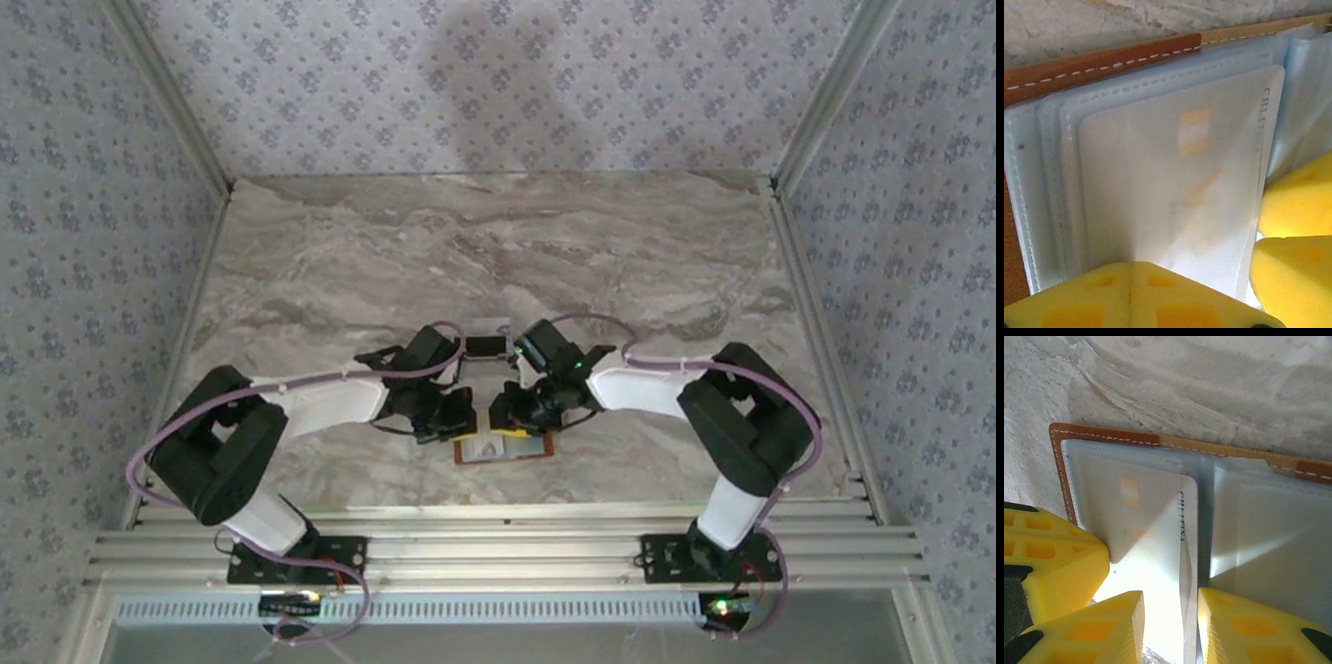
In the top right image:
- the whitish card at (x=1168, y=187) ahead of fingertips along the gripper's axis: 0.008 meters.
